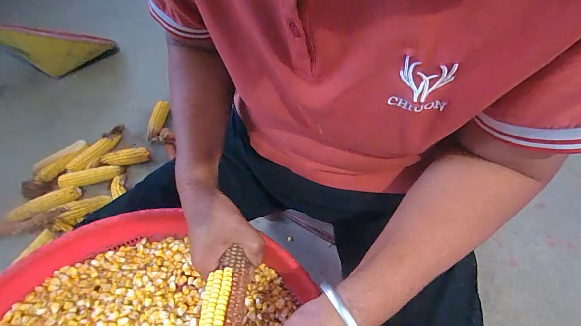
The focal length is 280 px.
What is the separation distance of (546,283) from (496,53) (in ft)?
2.679

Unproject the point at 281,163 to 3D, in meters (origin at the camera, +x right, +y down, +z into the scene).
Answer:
(-0.012, 0.000, 0.375)

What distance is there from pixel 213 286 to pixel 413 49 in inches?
10.47

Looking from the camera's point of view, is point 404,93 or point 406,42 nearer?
point 406,42

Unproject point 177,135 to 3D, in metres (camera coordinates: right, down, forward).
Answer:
(-0.142, -0.034, 0.357)

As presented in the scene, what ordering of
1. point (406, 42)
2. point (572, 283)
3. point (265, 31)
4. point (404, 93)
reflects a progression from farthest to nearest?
point (572, 283) → point (265, 31) → point (404, 93) → point (406, 42)

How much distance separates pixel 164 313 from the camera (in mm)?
340

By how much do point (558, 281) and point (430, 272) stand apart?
725mm

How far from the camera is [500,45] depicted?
15.6cm

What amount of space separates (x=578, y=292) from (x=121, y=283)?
3.177 ft

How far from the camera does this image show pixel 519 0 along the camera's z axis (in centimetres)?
13.9

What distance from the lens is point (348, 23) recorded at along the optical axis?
0.183 m

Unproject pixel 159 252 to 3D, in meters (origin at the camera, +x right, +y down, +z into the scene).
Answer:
(-0.180, 0.122, 0.387)

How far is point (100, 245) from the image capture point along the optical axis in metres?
0.378

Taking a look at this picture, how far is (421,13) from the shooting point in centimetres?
16.4

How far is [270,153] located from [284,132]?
6.1cm

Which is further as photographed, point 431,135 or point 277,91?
point 277,91

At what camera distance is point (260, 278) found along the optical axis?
36.5cm

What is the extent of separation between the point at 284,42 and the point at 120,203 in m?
0.395

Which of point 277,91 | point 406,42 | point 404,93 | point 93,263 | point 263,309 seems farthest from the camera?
point 93,263

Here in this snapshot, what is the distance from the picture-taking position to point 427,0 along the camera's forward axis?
159 millimetres

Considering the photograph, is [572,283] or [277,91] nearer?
[277,91]

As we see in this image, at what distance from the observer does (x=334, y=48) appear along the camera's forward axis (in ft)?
0.656
